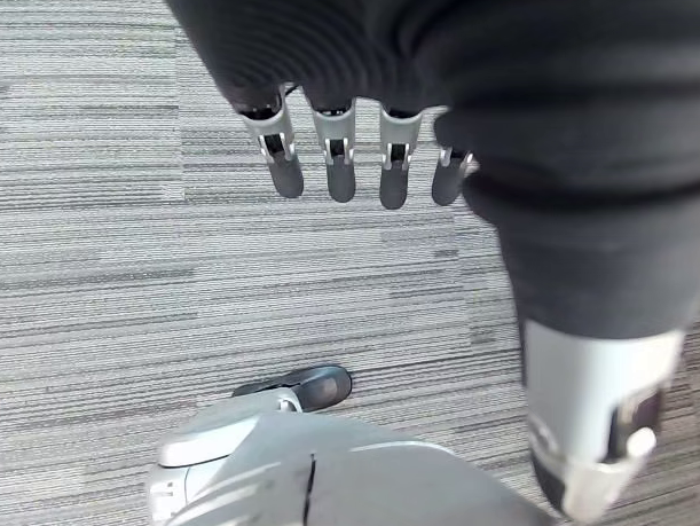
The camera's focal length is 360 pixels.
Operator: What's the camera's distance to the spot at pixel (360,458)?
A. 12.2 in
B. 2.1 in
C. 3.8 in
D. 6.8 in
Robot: C. 3.8 in
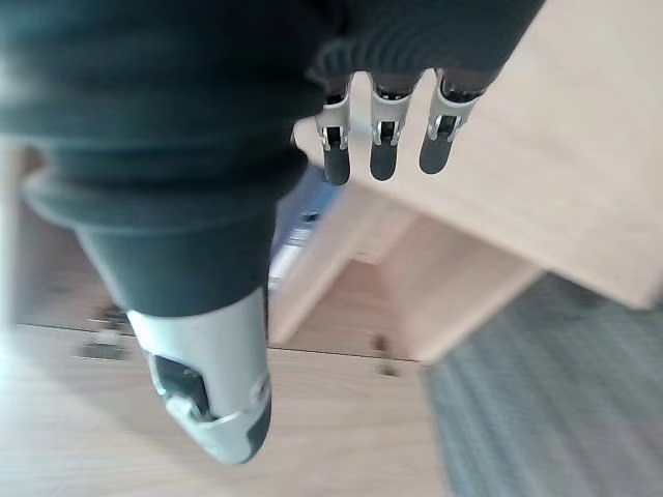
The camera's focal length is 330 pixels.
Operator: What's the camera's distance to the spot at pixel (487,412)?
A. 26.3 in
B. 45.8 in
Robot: A. 26.3 in
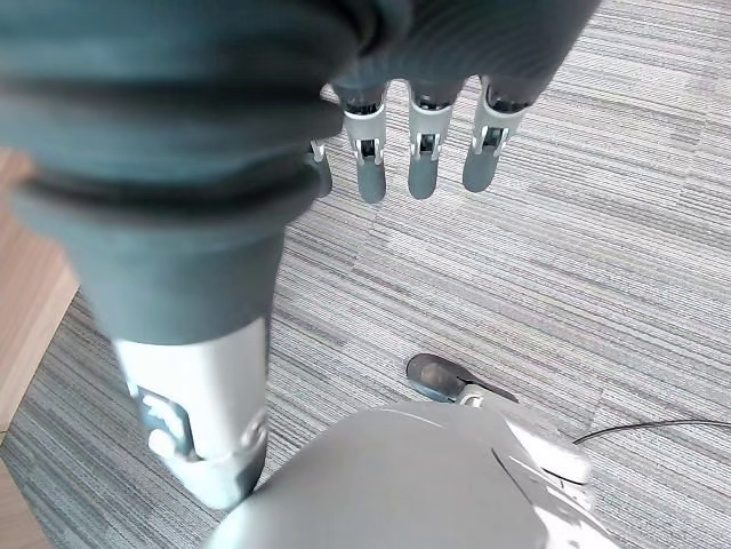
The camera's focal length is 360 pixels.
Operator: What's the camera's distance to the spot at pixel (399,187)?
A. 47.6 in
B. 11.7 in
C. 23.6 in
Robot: C. 23.6 in
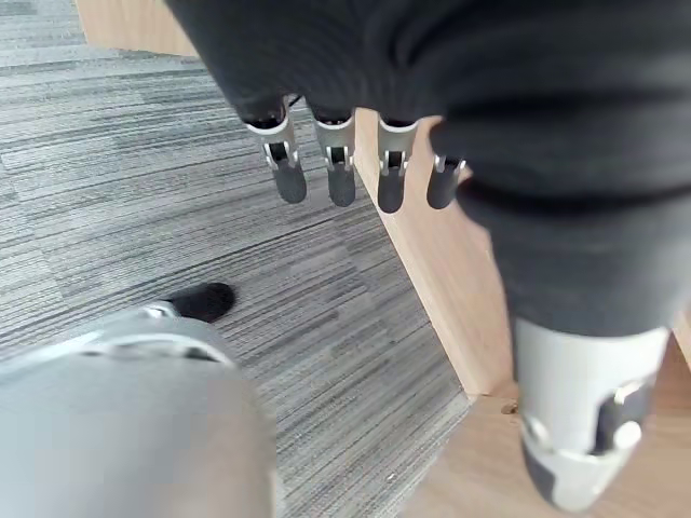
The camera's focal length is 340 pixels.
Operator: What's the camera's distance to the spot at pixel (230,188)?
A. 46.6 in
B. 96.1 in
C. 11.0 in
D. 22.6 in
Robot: D. 22.6 in
